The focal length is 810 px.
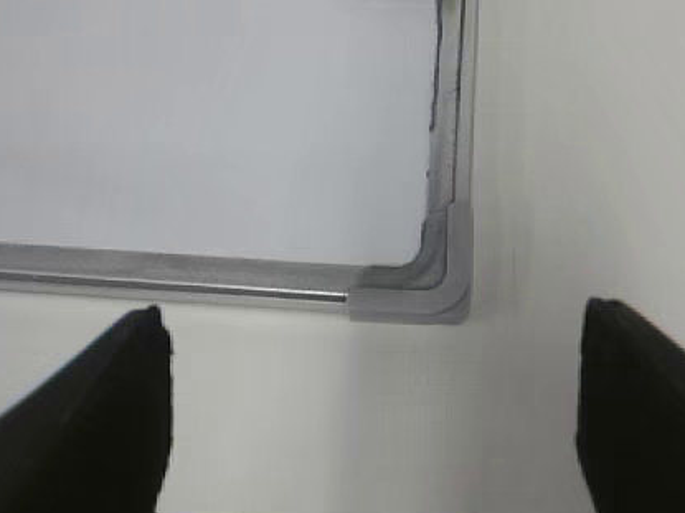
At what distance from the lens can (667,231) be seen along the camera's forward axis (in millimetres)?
319

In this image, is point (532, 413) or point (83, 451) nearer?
point (83, 451)

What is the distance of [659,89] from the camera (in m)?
0.339

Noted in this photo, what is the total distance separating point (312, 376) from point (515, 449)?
0.079 meters

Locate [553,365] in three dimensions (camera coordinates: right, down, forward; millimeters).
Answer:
(79, 41, 306)

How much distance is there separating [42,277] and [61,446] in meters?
0.257

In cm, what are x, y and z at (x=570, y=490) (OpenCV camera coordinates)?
(8.0, 8.2, 29.1)

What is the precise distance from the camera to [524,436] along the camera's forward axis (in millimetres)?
298

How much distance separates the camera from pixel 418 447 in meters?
0.301

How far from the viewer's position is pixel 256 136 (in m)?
0.340

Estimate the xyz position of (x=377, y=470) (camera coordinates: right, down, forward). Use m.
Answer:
(0.013, 0.077, 0.299)

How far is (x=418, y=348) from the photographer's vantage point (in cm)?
31.2

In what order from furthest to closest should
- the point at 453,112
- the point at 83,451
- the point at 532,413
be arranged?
the point at 453,112, the point at 532,413, the point at 83,451

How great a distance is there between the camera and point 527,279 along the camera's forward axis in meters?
0.317

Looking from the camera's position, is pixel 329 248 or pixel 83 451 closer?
pixel 83 451

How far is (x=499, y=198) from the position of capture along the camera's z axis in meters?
0.329

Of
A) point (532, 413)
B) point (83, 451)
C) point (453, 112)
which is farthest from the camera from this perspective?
point (453, 112)

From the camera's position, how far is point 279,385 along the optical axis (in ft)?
1.026

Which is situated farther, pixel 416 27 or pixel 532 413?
pixel 416 27

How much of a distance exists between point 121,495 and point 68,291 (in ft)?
0.785

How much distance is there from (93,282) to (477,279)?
150mm

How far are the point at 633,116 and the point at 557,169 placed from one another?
0.137 ft

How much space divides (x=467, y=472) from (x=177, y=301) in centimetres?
12.8
